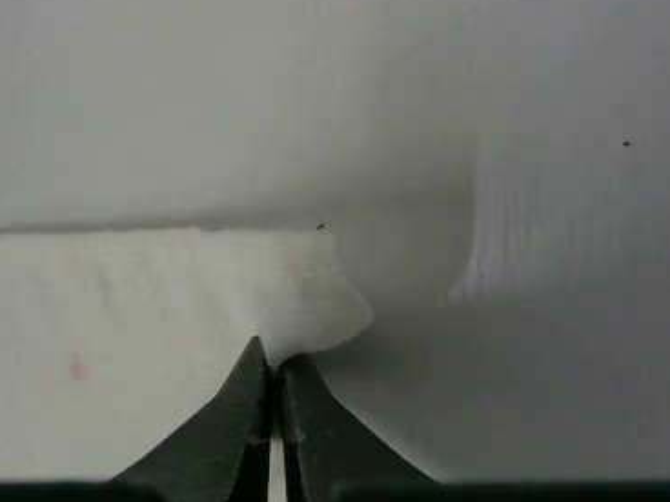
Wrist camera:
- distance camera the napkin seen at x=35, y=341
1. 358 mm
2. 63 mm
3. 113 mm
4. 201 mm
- 4
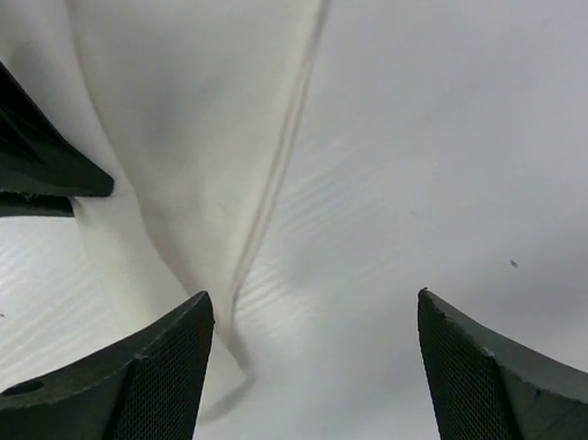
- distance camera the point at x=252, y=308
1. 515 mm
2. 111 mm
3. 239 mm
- 3
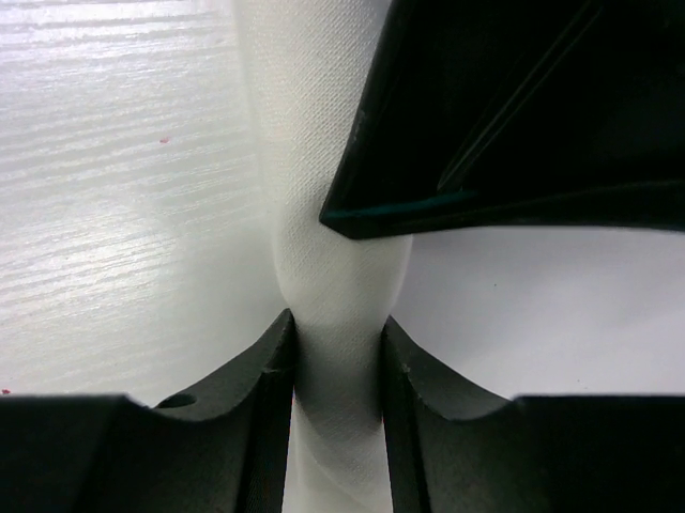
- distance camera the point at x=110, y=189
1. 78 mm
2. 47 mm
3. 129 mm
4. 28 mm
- 3
